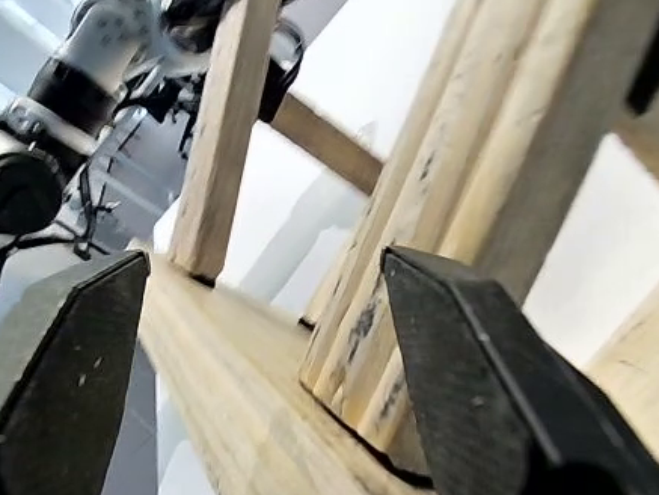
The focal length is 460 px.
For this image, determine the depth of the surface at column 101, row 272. 7.7cm.
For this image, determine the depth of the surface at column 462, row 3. 13.7cm.
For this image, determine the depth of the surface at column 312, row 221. 42.7cm.
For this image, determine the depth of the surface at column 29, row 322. 6.2cm.
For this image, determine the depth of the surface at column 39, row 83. 31.9cm.
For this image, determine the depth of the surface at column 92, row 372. 7.0cm.
